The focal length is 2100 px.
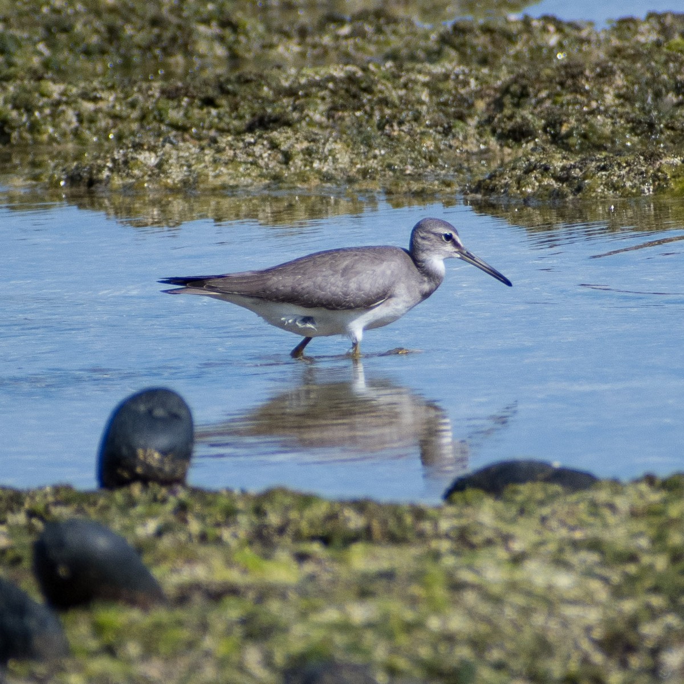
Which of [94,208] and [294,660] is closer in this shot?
[294,660]

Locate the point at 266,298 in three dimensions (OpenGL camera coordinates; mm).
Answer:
(-462, 267, -12844)

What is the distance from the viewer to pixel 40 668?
5090 millimetres

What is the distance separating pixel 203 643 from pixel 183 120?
22218 mm

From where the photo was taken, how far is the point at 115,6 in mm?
38062

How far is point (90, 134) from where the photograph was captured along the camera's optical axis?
96.4ft

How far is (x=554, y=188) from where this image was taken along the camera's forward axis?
68.7 ft

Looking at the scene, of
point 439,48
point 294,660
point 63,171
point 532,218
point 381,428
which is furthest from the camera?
point 439,48

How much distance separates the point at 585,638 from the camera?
17.5ft

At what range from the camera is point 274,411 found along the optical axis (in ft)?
34.9

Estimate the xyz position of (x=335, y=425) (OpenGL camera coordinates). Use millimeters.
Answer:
(-32, -402, -10102)

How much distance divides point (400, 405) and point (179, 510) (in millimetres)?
3546

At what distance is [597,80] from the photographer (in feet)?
85.1

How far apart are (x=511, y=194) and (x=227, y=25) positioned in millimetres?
18119

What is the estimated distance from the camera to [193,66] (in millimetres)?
36969

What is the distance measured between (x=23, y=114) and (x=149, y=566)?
24774mm

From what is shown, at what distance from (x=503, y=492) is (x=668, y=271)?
8.04 meters

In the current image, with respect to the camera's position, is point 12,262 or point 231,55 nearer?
point 12,262

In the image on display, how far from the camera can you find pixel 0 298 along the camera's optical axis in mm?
15578

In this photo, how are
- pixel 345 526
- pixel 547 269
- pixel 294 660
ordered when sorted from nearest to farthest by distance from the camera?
pixel 294 660 → pixel 345 526 → pixel 547 269

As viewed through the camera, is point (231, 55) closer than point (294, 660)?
No

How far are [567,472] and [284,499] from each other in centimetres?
103

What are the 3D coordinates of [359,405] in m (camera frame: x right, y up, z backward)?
(0.09, -0.33, -10.82)
